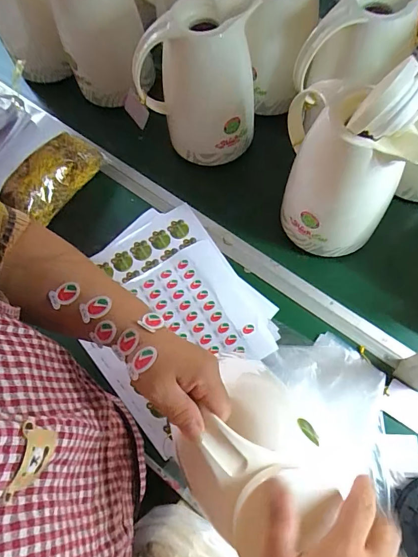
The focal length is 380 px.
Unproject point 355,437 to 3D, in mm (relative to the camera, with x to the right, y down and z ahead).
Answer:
(212, 229, 527)

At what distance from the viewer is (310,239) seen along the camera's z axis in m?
0.607

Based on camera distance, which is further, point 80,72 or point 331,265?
point 80,72

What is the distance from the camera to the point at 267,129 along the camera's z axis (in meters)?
0.751

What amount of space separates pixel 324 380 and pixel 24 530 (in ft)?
1.425

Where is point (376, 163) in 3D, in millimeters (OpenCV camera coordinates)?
(204, -139, 458)

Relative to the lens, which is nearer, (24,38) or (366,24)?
(366,24)

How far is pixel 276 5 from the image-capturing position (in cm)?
61.9

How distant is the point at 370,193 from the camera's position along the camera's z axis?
0.500 meters

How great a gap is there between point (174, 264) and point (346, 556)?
0.483 m

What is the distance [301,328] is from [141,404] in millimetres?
275

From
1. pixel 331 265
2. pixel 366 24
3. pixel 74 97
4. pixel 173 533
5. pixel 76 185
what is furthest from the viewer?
pixel 74 97

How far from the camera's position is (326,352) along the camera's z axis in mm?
568

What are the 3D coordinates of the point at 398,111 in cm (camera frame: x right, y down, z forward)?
(20.4, -17.8, 40.6)

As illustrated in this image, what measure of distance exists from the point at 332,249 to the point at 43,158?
0.517 metres

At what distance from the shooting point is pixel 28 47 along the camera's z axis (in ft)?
2.558

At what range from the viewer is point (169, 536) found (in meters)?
0.415

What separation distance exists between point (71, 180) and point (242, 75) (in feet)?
1.130

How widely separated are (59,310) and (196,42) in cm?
42.3

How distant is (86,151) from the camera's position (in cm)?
69.3

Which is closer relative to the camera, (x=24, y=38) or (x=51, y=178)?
(x=51, y=178)

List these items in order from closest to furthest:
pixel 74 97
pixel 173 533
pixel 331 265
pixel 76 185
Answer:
1. pixel 173 533
2. pixel 331 265
3. pixel 76 185
4. pixel 74 97

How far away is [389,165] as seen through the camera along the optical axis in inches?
17.85
